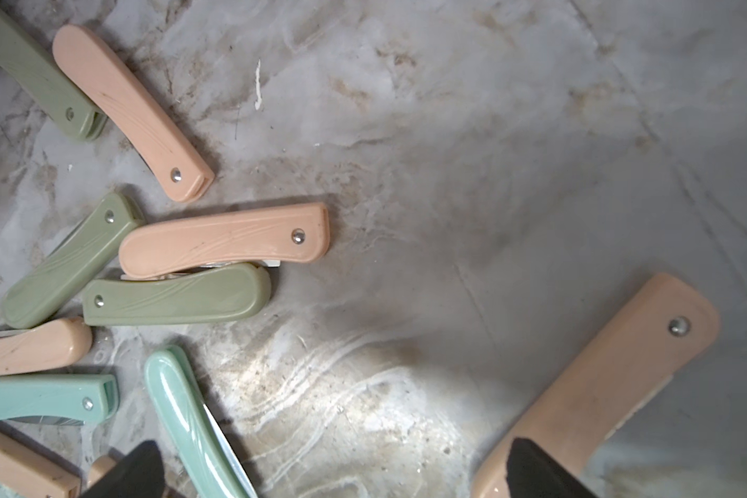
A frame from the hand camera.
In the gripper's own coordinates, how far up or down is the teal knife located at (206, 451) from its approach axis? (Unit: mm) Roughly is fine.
52 millimeters down

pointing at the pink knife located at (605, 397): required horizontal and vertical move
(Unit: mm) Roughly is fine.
84 millimeters to the right, then 1 millimeter up

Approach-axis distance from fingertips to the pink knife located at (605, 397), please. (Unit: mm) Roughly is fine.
20 millimeters

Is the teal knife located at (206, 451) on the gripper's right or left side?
Left

